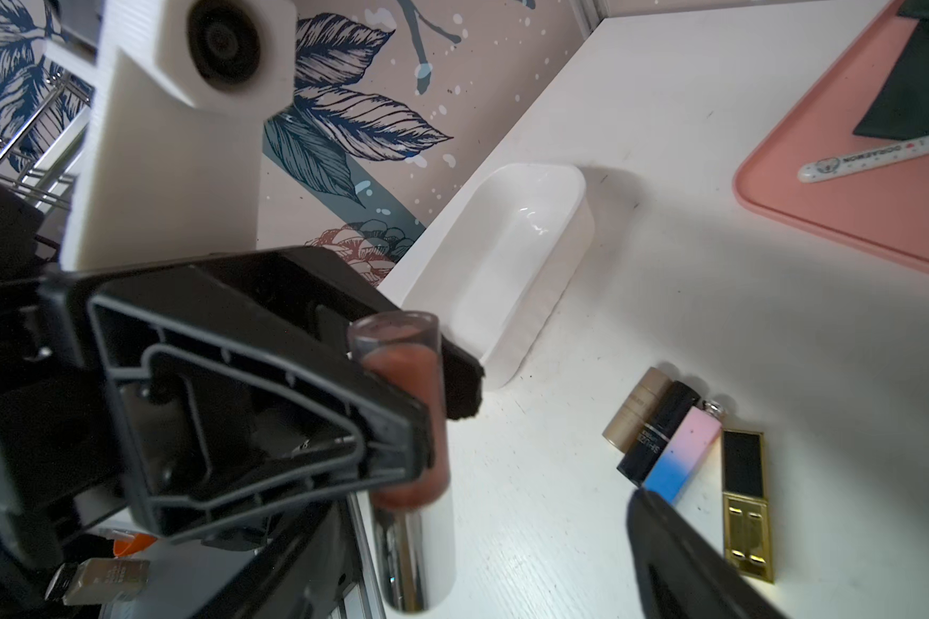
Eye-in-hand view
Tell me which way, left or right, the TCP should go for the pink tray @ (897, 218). Right.
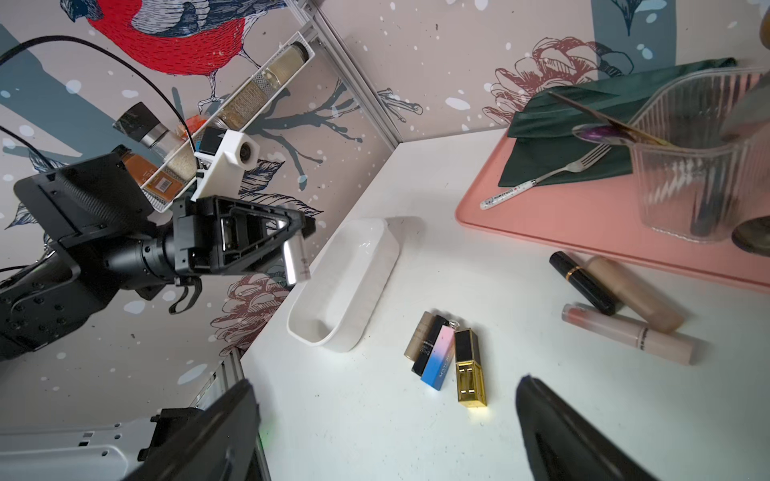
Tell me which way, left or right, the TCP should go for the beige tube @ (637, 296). Right.
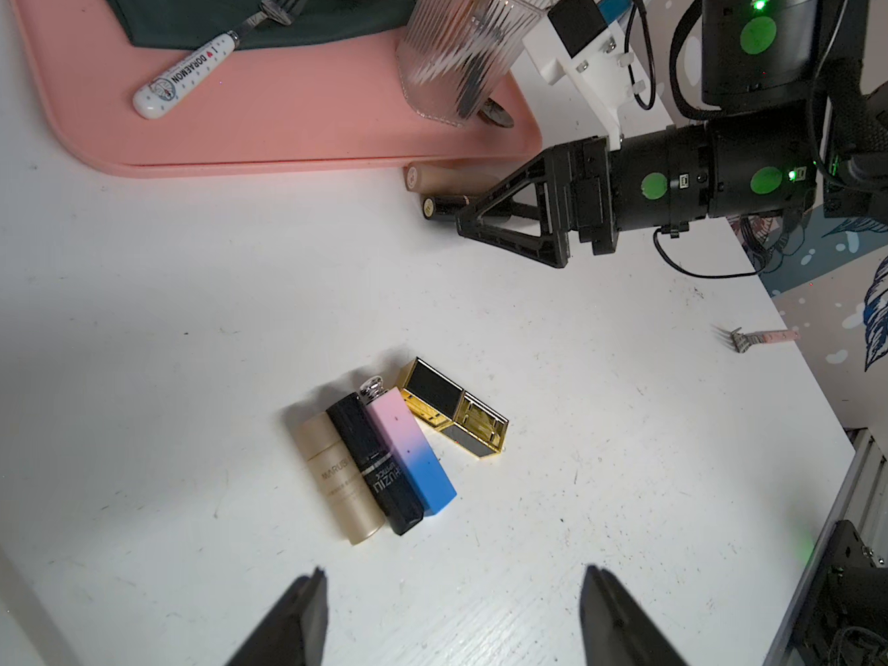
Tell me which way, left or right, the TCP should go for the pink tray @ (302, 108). Left.
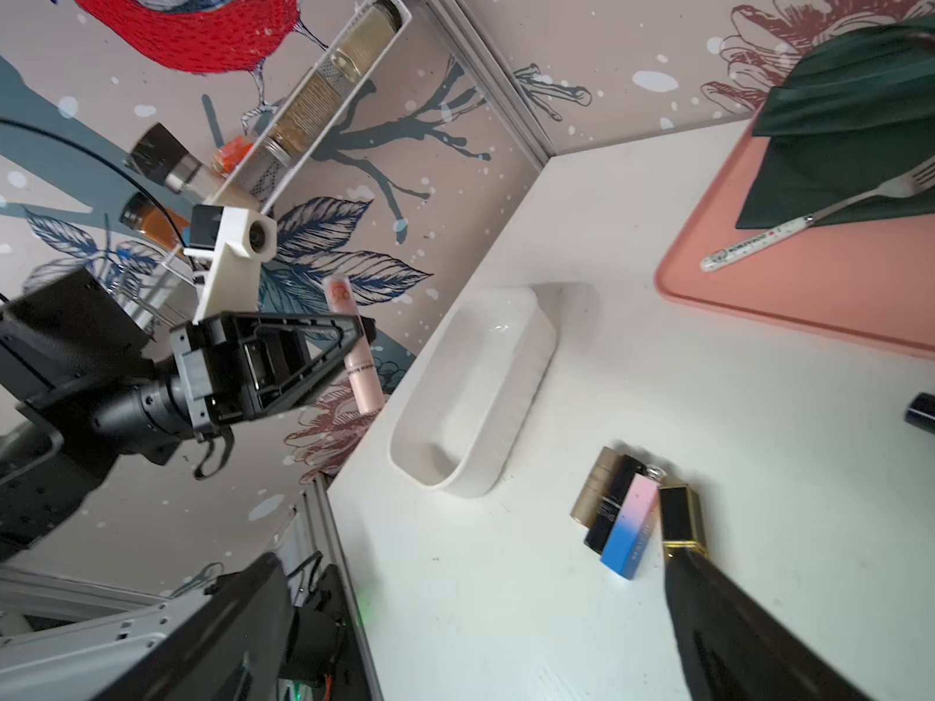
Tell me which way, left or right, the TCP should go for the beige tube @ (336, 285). Left.
